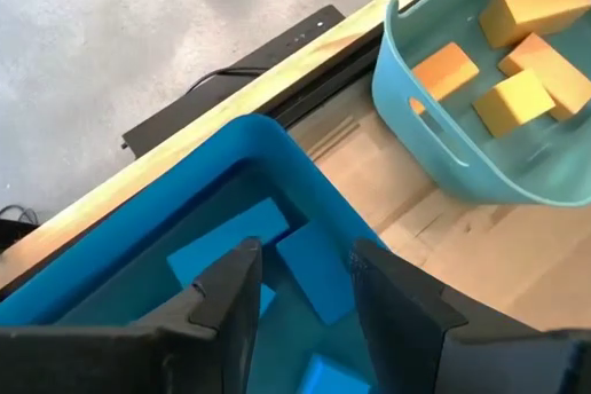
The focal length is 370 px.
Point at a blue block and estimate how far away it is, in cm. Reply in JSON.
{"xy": [307, 251], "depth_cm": 22.4}
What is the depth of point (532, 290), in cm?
24.5
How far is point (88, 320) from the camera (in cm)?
23.2
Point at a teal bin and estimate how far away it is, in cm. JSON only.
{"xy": [554, 164], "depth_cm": 25.6}
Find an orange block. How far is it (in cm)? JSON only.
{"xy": [448, 69], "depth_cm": 25.5}
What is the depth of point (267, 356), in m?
0.23
